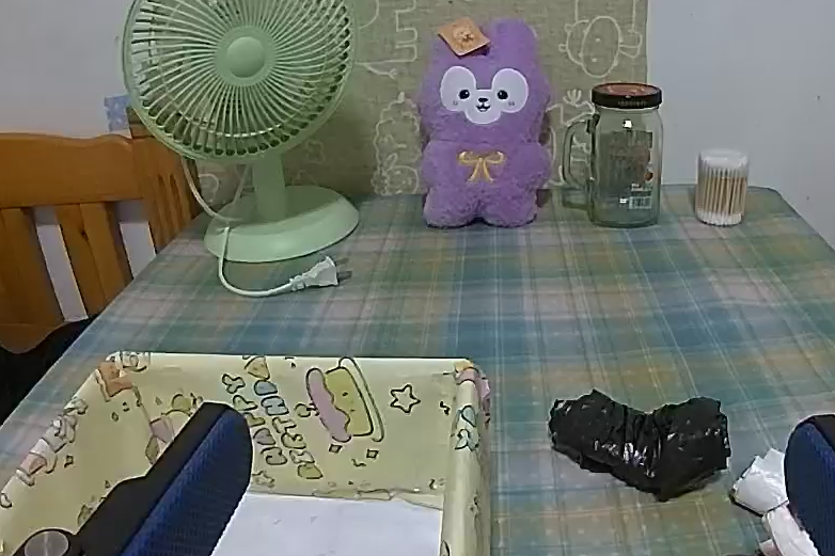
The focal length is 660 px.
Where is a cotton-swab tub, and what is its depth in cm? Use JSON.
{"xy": [721, 187], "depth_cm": 66.5}
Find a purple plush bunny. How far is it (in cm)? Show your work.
Position in the image: (484, 127)
Edge pixels: (483, 26), (483, 223)
Span in the image = 223 - 26 = 197 px
Actual span ≈ 21.2 cm
Distance = focal length · actual span / span in the image = 660 · 21.2 / 197 = 71.0 cm
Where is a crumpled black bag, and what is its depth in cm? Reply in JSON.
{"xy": [642, 439], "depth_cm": 34.2}
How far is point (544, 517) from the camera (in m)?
0.33
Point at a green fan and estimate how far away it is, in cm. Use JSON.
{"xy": [245, 96], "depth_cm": 52.4}
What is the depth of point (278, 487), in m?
0.31
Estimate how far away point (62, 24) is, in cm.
67.5
